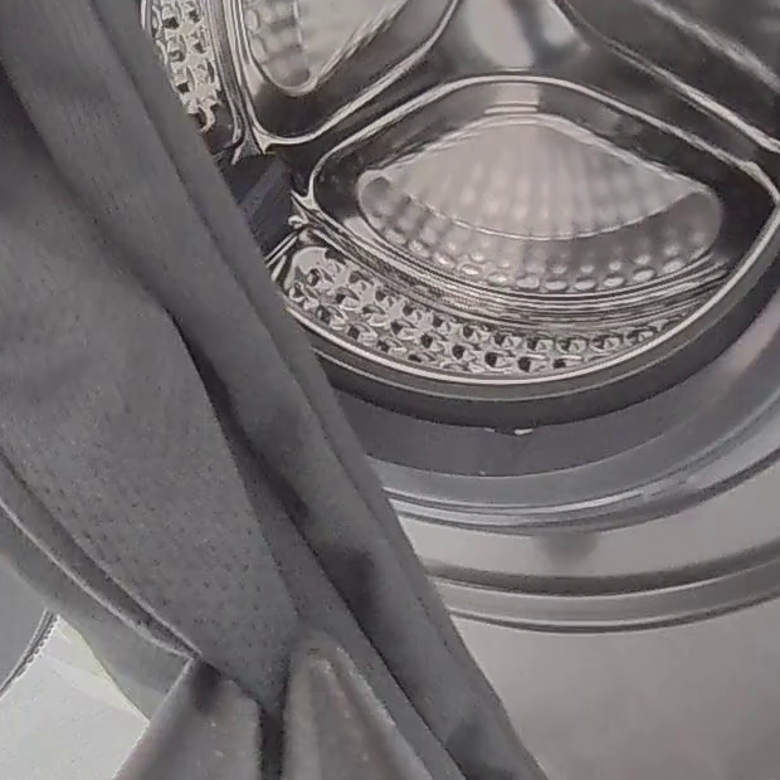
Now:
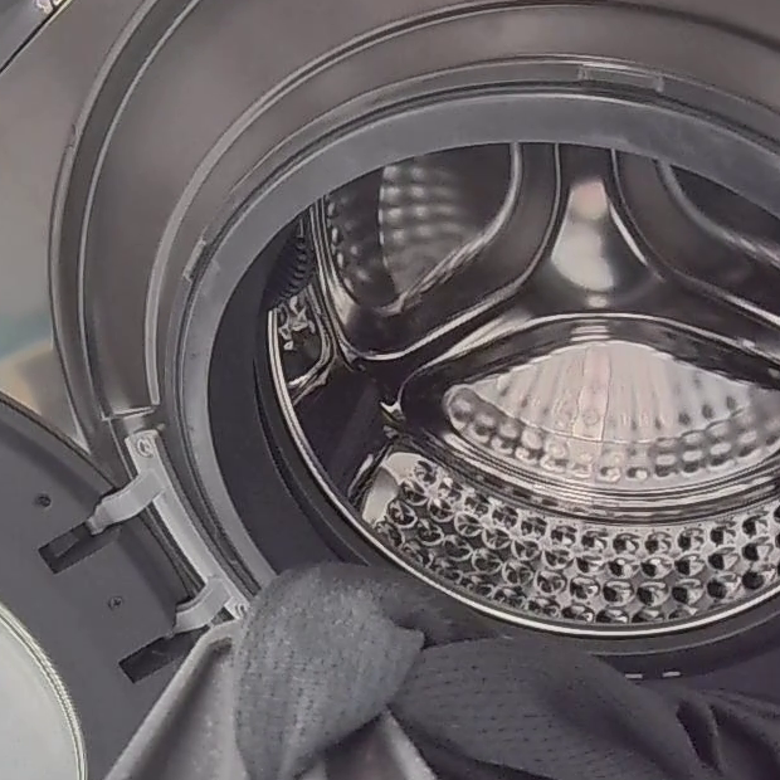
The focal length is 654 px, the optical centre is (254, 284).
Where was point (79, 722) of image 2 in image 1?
out of view
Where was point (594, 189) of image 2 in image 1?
out of view
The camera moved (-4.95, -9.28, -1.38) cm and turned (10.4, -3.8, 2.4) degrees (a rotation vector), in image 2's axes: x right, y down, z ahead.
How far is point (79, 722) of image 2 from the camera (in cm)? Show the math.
Match in image 1: out of view, so can't triangulate
Depth by eye ≈ 30.4 cm
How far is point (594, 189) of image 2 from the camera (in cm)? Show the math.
Match in image 1: out of view, so can't triangulate
Depth by eye ≈ 41.9 cm
